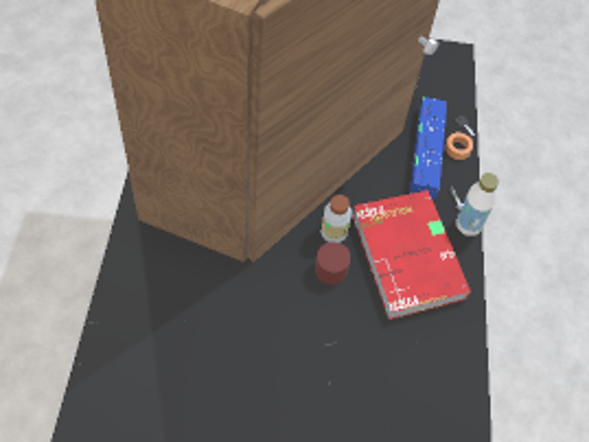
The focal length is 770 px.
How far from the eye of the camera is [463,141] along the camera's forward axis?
4.655ft

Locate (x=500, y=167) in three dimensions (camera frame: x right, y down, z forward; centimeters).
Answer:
(61.4, -15.8, 223.2)

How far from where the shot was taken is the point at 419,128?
1397 millimetres

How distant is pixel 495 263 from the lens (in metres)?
2.067

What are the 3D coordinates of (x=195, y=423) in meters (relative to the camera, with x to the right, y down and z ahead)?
(-0.132, 0.282, 1.149)

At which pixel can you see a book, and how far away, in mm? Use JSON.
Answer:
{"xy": [410, 254], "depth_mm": 1266}

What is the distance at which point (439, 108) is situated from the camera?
1.418 metres

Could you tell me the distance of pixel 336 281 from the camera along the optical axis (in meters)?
1.259

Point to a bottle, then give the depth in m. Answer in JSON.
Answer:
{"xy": [478, 204], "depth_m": 1.242}

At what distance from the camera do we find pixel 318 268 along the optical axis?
1247 mm

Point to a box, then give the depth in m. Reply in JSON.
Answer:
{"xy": [430, 147], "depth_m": 1.370}

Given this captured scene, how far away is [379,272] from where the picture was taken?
1.248 metres

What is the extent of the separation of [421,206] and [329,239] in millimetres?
169

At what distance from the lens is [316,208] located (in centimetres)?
133.7
